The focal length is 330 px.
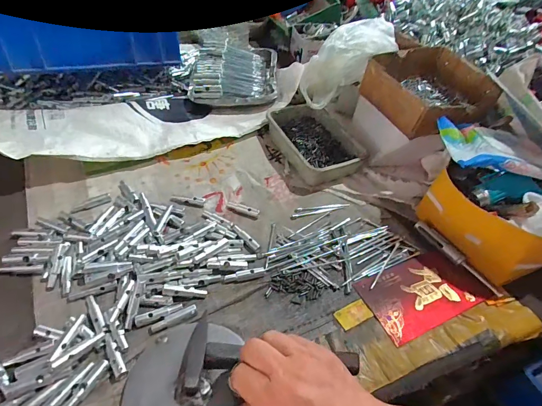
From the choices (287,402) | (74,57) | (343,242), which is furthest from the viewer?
(74,57)

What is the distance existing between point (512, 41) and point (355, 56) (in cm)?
56.2

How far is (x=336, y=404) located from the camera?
25.3cm

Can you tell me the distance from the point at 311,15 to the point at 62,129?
0.719 metres

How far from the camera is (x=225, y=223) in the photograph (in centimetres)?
46.2

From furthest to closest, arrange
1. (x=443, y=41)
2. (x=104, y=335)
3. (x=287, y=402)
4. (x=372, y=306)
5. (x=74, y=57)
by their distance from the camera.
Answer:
(x=443, y=41)
(x=74, y=57)
(x=372, y=306)
(x=104, y=335)
(x=287, y=402)

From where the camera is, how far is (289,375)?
0.263 m

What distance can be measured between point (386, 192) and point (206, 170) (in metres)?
0.303

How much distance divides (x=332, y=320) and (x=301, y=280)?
59mm

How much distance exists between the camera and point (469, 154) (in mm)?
417

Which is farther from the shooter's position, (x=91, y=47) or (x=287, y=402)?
(x=91, y=47)

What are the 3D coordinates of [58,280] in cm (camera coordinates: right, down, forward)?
(-24.9, 9.1, 38.4)

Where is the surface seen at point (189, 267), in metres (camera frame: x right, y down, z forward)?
(-0.101, 0.080, 0.407)

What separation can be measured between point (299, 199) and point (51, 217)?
0.355m

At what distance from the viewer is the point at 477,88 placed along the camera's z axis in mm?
557

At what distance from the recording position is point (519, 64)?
59.3cm

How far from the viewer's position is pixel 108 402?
0.307m

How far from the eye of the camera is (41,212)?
452 millimetres

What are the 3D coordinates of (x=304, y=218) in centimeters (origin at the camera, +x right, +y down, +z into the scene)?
(5.0, 2.3, 49.7)

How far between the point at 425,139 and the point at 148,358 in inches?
21.16

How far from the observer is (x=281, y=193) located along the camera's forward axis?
0.533m

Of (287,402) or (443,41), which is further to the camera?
(443,41)

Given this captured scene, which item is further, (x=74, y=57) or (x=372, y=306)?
(x=74, y=57)
